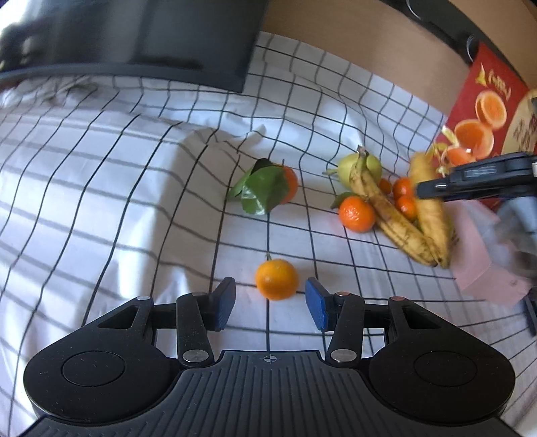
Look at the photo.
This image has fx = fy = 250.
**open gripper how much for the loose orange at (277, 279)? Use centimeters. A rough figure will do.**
3 cm

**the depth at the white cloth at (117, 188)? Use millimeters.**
185 mm

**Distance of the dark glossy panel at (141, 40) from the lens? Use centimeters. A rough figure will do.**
21 cm

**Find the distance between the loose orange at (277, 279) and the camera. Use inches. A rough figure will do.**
7 in

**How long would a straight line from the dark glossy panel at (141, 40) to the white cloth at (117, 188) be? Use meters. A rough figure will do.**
0.19 m

